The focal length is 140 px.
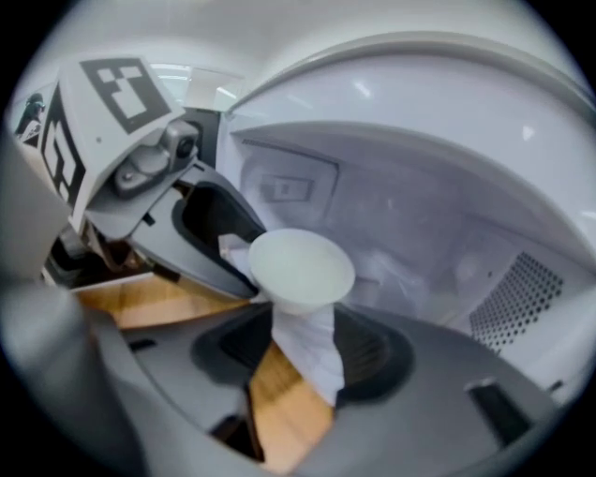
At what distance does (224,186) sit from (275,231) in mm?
70

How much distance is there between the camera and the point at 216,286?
0.272ft

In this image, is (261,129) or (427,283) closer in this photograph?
(261,129)

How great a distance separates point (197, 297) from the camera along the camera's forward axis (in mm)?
186

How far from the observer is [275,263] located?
12.3 cm

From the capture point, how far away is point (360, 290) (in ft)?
0.68

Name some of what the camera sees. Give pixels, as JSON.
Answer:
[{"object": "bowl", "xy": [300, 266]}]

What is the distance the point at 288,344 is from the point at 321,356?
0.04m

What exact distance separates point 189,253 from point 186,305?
0.539 ft

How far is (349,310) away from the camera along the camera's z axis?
3.18 inches

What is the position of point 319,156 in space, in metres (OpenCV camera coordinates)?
(0.041, -0.161, 0.252)

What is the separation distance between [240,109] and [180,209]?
4.89 inches

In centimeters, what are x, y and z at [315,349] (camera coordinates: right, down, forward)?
(1.8, 11.7, 12.7)

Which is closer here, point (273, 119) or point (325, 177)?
point (273, 119)

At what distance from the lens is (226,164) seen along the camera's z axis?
163mm

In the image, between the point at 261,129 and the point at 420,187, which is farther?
the point at 420,187

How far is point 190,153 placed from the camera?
8.6cm

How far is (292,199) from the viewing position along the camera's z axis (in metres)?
0.31
